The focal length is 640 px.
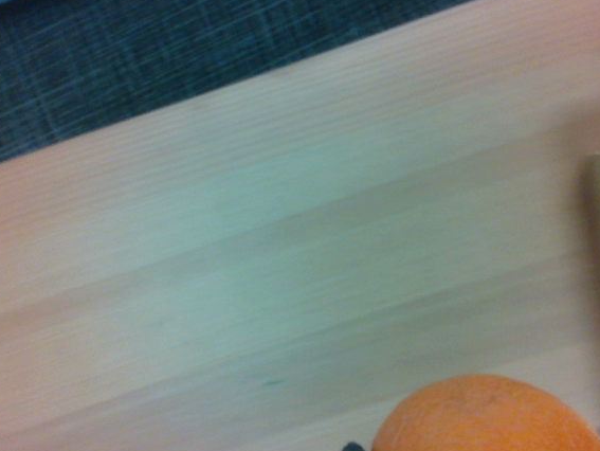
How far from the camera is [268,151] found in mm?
302

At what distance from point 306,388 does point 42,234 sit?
146 millimetres

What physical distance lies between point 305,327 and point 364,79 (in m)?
0.12

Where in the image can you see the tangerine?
(496,431)

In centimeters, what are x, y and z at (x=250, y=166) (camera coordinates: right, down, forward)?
(-2.4, -2.8, 30.3)

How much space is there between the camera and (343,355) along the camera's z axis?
12.10 inches

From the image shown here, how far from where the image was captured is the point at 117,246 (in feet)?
1.01

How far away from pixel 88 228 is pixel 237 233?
2.81 inches

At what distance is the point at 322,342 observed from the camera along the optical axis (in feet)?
1.01

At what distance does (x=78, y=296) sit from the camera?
31.1 centimetres

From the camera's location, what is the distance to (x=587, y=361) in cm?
30.3

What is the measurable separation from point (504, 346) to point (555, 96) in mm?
118

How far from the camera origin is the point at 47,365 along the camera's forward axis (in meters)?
0.32

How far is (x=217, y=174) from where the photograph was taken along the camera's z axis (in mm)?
304

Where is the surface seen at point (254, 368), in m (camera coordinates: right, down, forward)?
(-0.022, 0.069, 0.310)
